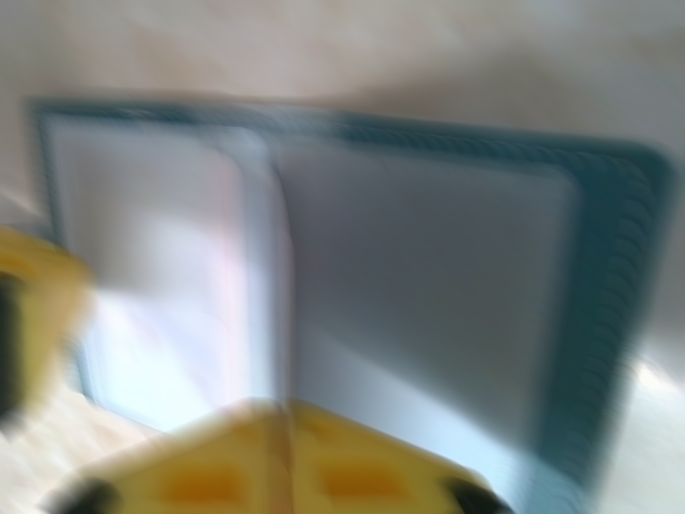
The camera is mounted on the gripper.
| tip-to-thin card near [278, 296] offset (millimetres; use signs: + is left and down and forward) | (1, -4, 39) |
